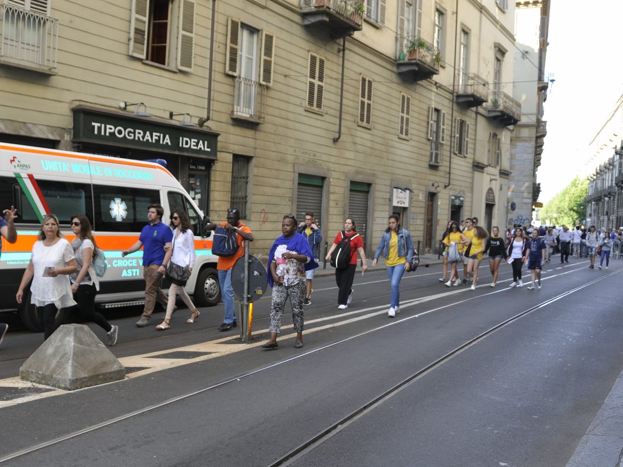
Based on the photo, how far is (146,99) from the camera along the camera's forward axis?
1711 centimetres

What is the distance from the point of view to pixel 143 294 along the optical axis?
36.6ft

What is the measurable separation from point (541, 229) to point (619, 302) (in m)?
19.3

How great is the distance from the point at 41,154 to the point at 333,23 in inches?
613

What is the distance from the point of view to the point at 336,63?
985 inches

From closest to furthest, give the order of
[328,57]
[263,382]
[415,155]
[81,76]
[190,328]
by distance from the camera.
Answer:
[263,382]
[190,328]
[81,76]
[328,57]
[415,155]

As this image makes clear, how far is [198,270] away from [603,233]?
2267cm

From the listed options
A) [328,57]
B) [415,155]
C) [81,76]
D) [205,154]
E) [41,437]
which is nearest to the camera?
[41,437]

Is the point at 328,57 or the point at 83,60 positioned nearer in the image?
the point at 83,60

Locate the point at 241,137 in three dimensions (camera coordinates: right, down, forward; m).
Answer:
(-2.03, -2.78, 20.32)

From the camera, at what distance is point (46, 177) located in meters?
9.68

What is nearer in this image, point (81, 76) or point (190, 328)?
point (190, 328)

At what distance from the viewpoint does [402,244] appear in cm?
1212

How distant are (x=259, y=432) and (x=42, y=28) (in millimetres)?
12144

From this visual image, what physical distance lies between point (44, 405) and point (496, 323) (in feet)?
25.1

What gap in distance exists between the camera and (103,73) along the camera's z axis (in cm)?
1600

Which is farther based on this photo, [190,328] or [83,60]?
[83,60]

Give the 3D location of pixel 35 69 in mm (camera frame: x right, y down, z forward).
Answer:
(-5591, -3323, 14129)

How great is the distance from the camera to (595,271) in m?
26.8

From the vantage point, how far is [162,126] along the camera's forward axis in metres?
17.1

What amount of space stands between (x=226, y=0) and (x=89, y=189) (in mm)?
10897

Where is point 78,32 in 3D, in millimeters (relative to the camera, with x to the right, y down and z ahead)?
(-5123, -4412, 15362)

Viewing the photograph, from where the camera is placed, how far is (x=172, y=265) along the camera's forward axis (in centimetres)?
1006
